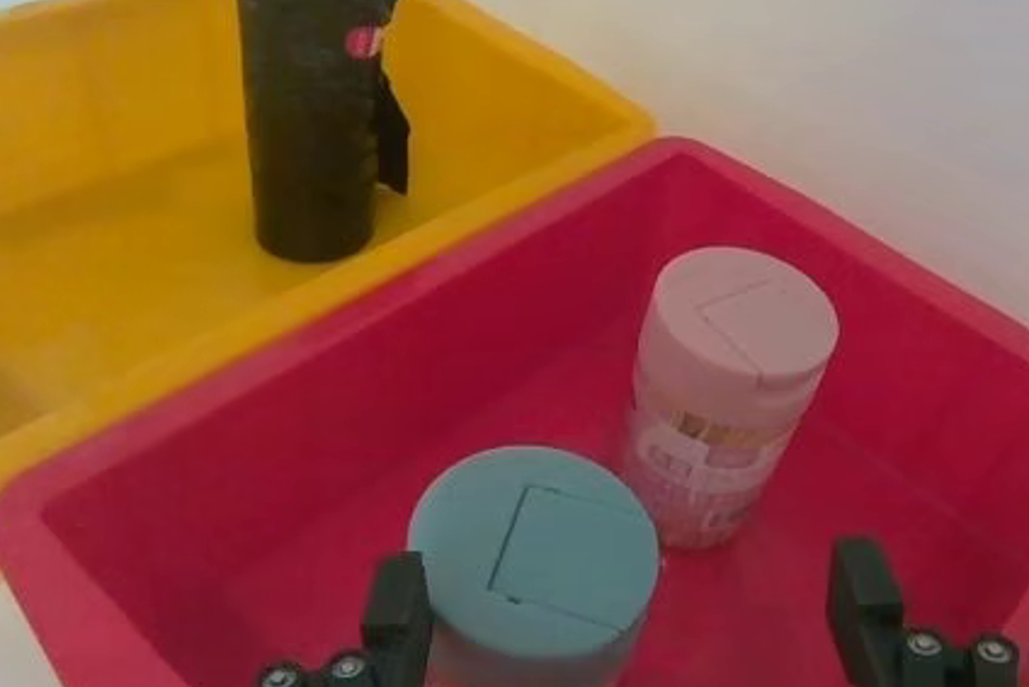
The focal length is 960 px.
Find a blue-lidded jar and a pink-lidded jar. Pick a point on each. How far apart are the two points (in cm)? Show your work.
Blue-lidded jar: pixel (535, 559), depth ~ 18.4 cm
Pink-lidded jar: pixel (729, 387), depth ~ 23.6 cm
Gap across the image ~ 5.5 cm
Depth gap = 23.6 - 18.4 = 5.2 cm
Total distance = sqrt(gap across the image**2 + depth gap**2) = sqrt(5.5**2 + 5.2**2) = 7.6 cm
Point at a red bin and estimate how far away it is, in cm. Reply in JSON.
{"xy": [954, 396], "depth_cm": 29.4}
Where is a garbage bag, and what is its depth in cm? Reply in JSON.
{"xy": [316, 30], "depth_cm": 28.5}
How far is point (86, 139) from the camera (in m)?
0.349
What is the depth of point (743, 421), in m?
0.244
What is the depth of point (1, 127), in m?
0.323
